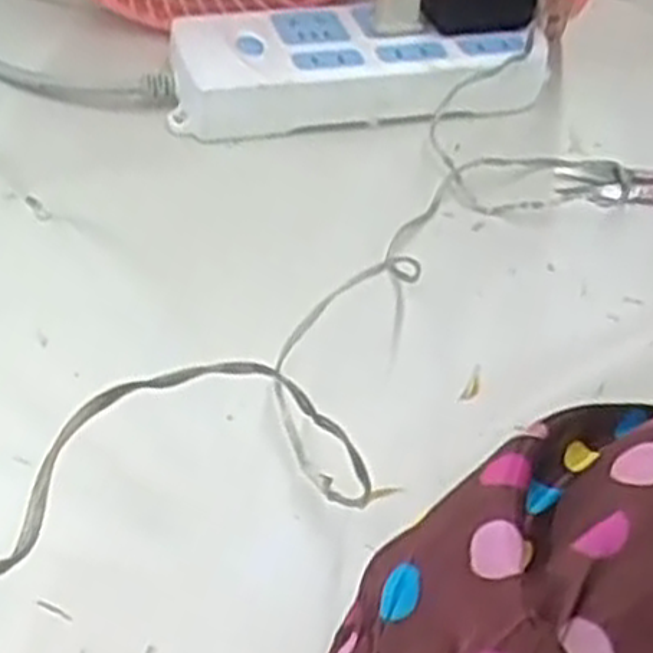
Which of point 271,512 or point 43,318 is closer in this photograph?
point 271,512

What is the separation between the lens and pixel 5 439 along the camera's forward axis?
0.365 metres

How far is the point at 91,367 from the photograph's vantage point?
399 millimetres

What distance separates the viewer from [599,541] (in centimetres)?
26.9

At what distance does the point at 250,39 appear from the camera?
542 mm

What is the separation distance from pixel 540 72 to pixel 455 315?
0.608 ft

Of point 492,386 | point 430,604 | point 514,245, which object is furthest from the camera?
point 514,245

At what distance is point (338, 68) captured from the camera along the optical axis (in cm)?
52.5

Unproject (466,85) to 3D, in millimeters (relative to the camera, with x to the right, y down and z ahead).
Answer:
(67, -115, 535)

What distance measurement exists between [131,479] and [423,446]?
102 millimetres

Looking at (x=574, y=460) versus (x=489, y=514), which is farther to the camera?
(x=574, y=460)

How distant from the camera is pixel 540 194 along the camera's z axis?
0.490 metres

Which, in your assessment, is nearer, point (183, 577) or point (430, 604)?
point (430, 604)

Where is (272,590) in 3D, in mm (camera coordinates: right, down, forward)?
(-17, 82, 327)

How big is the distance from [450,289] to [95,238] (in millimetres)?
150

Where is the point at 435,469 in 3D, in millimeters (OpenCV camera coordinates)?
(37, 49, 368)

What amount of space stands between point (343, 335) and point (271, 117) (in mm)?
146

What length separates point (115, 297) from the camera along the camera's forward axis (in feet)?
1.426

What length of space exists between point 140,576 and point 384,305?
0.529 ft

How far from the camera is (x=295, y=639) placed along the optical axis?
0.315 m

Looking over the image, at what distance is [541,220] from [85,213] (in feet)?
0.650

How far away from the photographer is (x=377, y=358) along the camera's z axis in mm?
416

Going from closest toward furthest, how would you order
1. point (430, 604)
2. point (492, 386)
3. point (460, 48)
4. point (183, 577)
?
point (430, 604) < point (183, 577) < point (492, 386) < point (460, 48)
